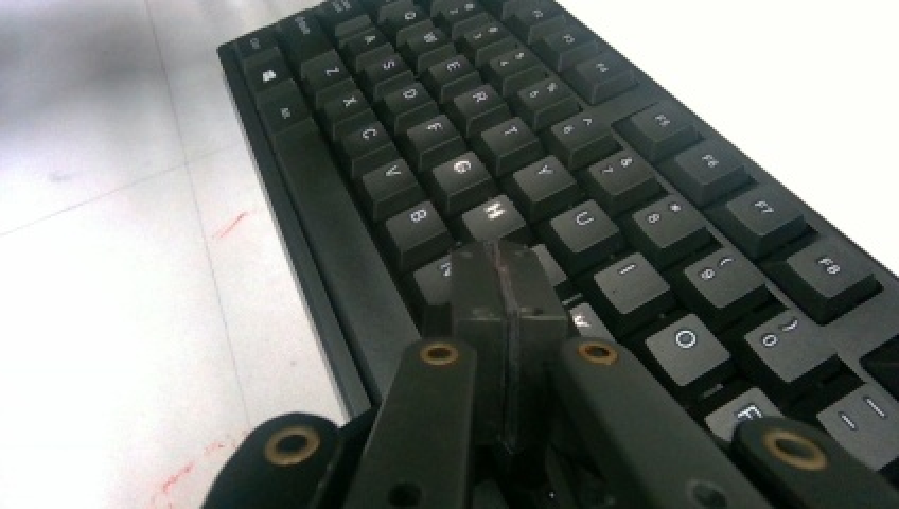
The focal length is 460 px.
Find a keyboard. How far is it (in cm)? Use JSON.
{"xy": [478, 136], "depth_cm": 14.1}
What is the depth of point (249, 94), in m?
0.17
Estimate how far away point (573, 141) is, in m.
0.13
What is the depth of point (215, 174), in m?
0.17
